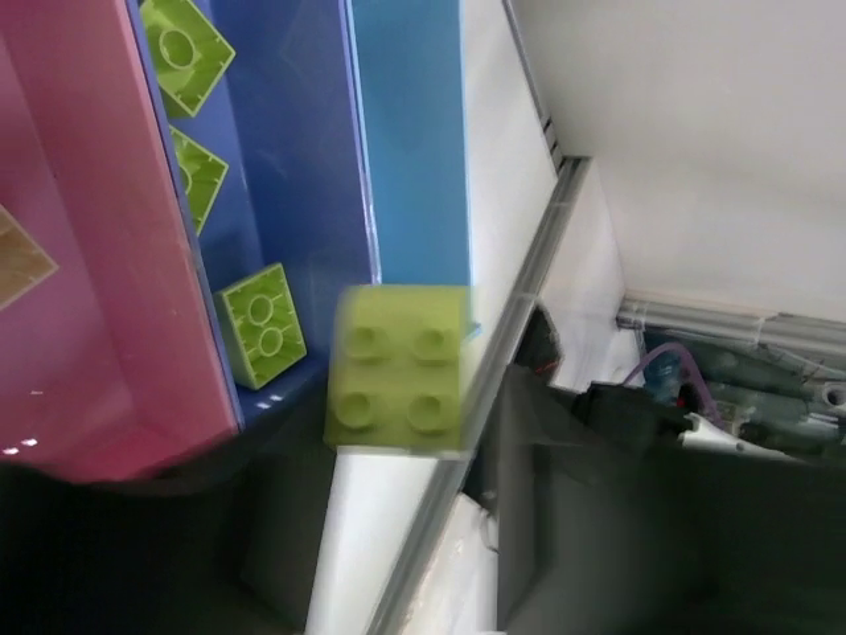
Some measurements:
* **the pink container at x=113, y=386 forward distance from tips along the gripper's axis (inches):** 0.9
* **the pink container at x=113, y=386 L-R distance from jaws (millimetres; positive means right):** -113
